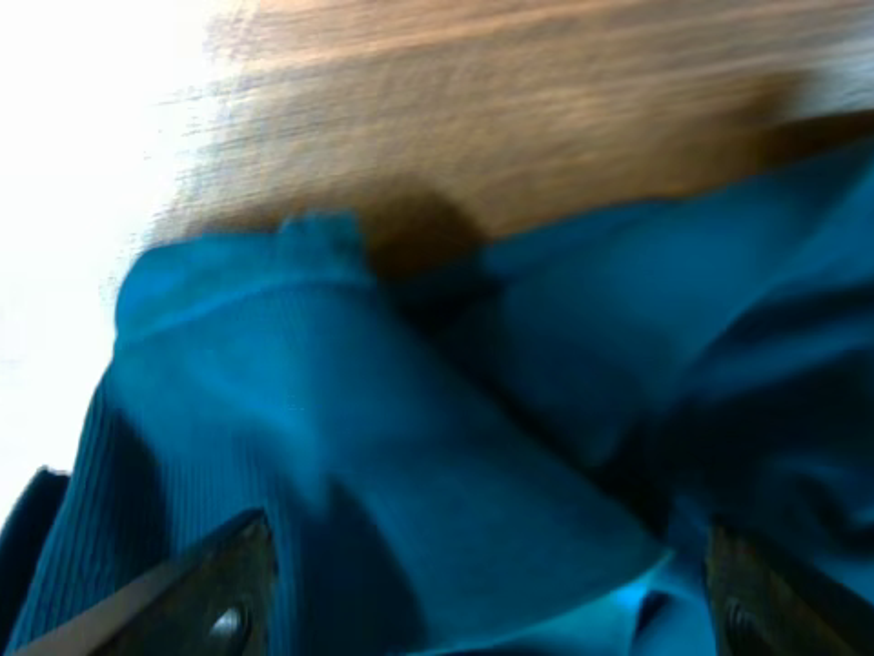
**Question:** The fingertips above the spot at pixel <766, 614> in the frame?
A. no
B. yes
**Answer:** B.

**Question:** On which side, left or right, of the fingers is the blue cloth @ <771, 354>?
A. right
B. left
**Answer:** A.

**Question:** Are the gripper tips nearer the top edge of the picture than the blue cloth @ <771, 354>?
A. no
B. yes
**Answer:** A.

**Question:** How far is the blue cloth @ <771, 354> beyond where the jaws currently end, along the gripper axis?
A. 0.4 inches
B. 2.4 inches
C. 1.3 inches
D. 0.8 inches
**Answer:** B.

